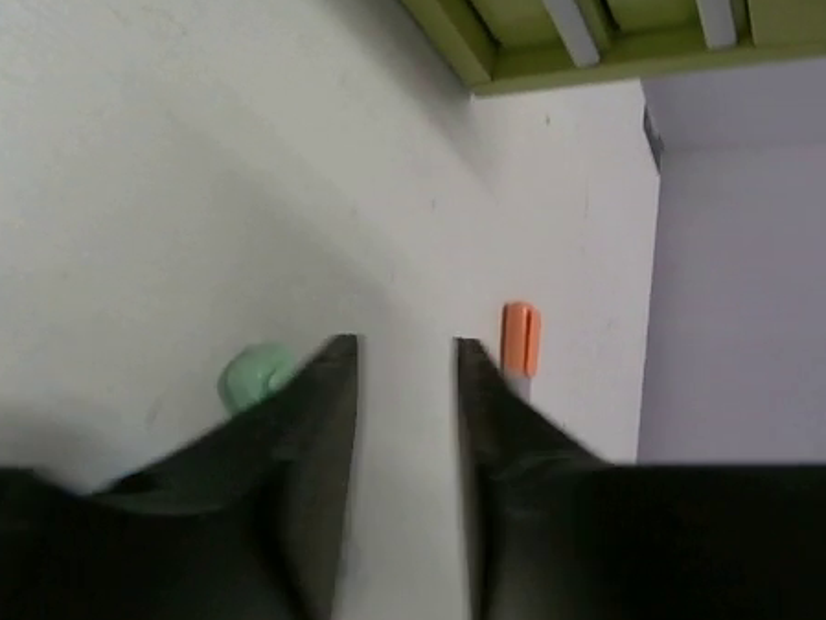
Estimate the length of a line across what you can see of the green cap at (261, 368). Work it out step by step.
Physical size: about 2.7 cm
Opposite edges: (219, 397), (290, 350)
Size in the image = sqrt((290 - 219)^2 + (397 - 350)^2) = 85 px
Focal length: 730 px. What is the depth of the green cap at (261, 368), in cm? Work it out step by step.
Depth = focal length * physical size / size in the image = 730 * 2.7 / 85 = 23.2 cm
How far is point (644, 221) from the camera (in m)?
0.813
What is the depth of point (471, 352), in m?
0.133
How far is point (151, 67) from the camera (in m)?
0.209
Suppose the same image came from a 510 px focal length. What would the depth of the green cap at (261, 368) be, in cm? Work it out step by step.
Depth = focal length * physical size / size in the image = 510 * 2.7 / 85 = 16.2 cm
